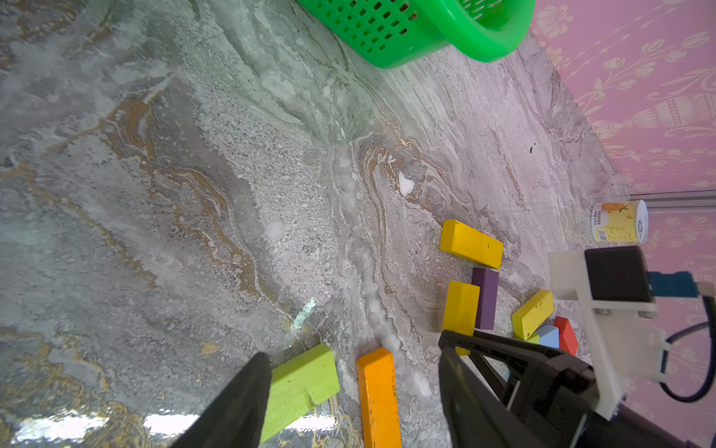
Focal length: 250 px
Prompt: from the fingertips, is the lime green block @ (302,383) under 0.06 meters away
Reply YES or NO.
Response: NO

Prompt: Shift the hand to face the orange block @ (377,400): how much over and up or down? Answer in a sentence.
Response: Move the gripper 0.02 meters right and 0.12 meters down.

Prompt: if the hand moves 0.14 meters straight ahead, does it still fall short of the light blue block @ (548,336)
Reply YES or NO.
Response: YES

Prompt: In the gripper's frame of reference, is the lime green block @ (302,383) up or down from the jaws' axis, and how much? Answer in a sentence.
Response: For the arm to point straight at the lime green block @ (302,383), its up/down shift in the gripper's frame is 0.07 meters down.

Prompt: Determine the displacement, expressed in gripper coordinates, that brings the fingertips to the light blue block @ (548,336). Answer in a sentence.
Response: Using the gripper's own axes, the move from the fingertips to the light blue block @ (548,336) is 0.27 meters right, 0.20 meters down and 0.18 meters forward.

